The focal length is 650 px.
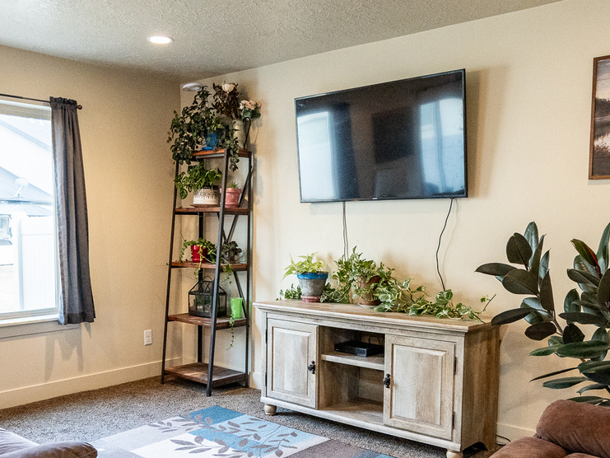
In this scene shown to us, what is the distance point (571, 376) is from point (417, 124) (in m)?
1.69

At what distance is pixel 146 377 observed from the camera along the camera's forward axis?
522 centimetres

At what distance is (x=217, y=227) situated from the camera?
5205 mm

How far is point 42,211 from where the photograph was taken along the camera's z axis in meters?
4.72

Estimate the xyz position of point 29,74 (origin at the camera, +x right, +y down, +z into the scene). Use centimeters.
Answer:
(-193, -104, 451)

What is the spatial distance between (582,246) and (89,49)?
3.35m

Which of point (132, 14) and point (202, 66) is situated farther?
point (202, 66)

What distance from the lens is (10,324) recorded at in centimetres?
438

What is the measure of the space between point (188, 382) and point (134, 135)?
2016mm

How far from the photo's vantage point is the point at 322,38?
4.30m

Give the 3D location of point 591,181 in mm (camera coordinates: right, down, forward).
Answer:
(1473, -219, 3500)

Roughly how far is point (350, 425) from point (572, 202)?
72.7 inches

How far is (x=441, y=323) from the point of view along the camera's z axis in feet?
11.5

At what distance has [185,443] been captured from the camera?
143 inches

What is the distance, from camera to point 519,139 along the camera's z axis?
376 centimetres

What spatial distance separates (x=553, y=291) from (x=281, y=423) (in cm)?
183

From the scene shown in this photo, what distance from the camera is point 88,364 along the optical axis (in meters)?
4.87

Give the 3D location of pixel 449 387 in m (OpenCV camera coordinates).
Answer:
(0.77, 0.88, 3.50)

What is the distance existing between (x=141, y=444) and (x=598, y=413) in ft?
8.01
